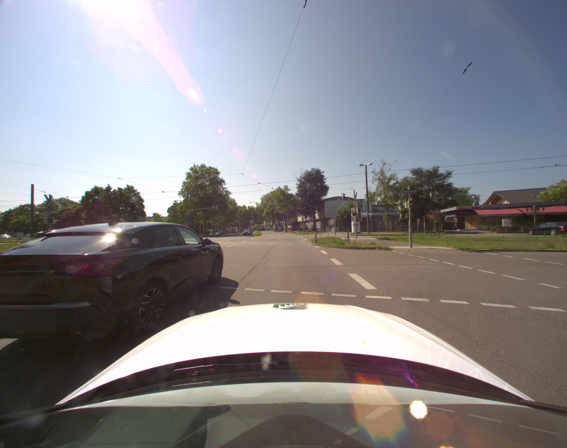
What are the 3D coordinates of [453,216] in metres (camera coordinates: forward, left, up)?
(38.22, -29.97, 1.14)

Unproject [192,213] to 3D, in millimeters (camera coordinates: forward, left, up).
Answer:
(49607, 22110, 2178)

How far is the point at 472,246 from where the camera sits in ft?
38.3

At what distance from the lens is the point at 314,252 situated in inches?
463

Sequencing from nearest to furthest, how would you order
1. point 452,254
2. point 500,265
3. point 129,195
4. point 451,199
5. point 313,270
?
1. point 313,270
2. point 500,265
3. point 452,254
4. point 129,195
5. point 451,199

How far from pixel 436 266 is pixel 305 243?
37.5 ft

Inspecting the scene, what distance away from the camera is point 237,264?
864 cm

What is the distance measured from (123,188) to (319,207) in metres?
51.7

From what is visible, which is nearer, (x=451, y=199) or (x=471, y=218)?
(x=471, y=218)

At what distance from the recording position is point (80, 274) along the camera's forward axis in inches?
90.7

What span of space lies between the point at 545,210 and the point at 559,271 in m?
34.8

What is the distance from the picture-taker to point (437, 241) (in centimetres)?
1635

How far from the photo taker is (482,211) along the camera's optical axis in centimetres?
3206

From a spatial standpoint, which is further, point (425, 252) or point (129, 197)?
point (129, 197)

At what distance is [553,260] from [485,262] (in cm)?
263

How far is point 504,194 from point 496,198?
3529mm

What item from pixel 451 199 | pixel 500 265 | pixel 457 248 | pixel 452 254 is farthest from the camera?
pixel 451 199

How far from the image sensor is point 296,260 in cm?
940

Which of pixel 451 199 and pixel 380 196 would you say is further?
pixel 451 199

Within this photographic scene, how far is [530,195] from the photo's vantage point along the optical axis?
37.3 m

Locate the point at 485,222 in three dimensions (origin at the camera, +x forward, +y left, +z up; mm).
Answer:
(39513, -36827, -25)

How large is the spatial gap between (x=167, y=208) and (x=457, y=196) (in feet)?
288

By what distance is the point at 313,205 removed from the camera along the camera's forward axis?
6219 cm
